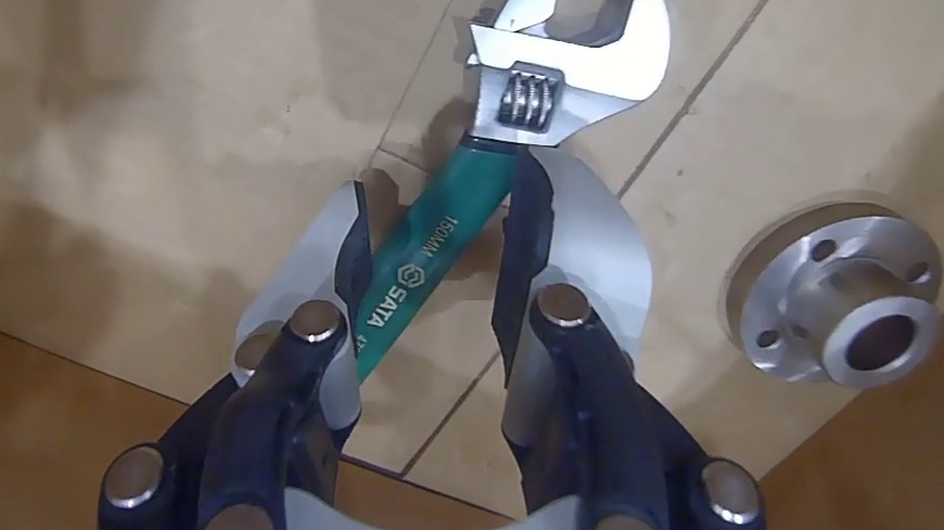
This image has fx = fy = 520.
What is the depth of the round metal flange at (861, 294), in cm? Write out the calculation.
Real size ≈ 4.8 cm
Opposite edges: (726, 277), (936, 304)
Apparent size = √((936 - 726)² + (304 - 277)²) = 212 px
Depth = focal length · real size / apparent size = 520 · 4.8 / 212 = 11.8 cm
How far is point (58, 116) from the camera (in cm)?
12.5
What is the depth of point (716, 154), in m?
0.123
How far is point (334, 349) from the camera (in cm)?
8.3
